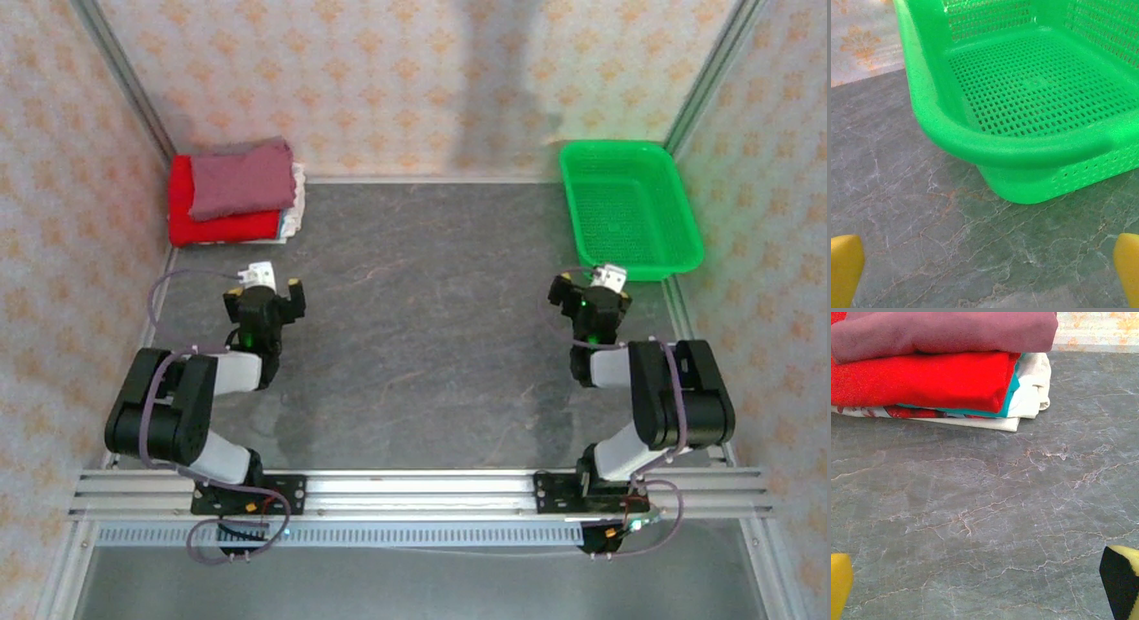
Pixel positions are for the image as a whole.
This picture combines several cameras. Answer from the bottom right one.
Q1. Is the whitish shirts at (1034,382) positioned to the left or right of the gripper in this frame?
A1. Right

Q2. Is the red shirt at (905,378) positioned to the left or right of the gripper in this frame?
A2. Left

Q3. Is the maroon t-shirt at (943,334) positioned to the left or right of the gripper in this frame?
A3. Left

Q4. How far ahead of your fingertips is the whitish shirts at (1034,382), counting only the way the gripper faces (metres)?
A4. 0.226 metres

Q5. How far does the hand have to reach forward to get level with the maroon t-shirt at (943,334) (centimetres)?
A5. 19.7 centimetres

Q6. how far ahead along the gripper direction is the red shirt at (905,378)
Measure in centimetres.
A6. 18.1 centimetres

